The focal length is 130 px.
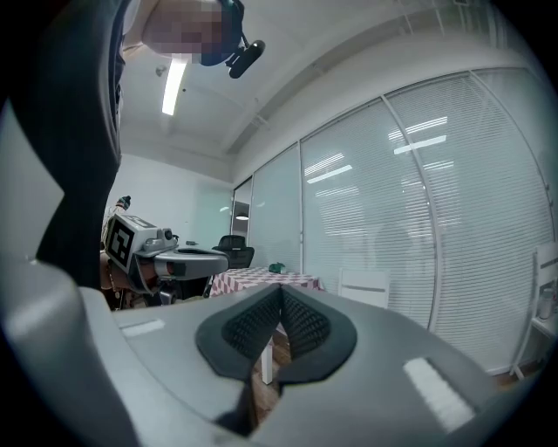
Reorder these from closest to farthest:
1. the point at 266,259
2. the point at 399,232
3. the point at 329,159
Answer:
the point at 399,232 → the point at 329,159 → the point at 266,259

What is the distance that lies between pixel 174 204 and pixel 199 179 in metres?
0.797

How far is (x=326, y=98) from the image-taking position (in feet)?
4.219

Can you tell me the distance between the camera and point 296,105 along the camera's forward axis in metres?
1.734

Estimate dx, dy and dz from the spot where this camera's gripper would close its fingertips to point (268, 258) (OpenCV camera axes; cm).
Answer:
(-13.8, 50.7, 155.7)

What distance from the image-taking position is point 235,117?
7.705 ft

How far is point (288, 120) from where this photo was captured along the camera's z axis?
1.823 meters

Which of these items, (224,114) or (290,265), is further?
(224,114)

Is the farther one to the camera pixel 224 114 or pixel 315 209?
pixel 224 114

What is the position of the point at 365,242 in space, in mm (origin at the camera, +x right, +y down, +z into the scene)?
(639, 194, 856)

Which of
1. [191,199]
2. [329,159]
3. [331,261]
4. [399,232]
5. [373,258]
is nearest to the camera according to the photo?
[399,232]

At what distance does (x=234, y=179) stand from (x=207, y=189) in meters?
0.691

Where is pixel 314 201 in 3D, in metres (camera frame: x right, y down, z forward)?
(0.351, -0.149, 1.281)

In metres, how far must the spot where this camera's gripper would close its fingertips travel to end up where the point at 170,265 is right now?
0.136

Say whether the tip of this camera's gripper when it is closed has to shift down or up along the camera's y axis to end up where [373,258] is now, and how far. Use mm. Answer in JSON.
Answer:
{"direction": "down", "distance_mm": 251}

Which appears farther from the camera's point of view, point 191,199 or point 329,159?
point 191,199

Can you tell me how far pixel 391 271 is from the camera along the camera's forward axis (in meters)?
0.676

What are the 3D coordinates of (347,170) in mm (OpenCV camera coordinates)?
(606, -403, 1054)

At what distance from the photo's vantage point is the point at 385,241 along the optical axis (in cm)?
74.8

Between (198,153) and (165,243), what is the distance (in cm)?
352.5

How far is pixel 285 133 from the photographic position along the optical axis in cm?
181.7

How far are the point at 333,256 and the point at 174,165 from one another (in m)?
3.435

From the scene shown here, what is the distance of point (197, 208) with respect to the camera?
2.593 meters

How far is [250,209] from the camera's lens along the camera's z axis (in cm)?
221.8

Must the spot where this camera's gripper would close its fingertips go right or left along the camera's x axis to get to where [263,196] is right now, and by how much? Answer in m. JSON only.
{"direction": "left", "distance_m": 0.228}

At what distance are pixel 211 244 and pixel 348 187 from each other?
276.4 cm

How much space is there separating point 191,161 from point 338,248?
3390 mm
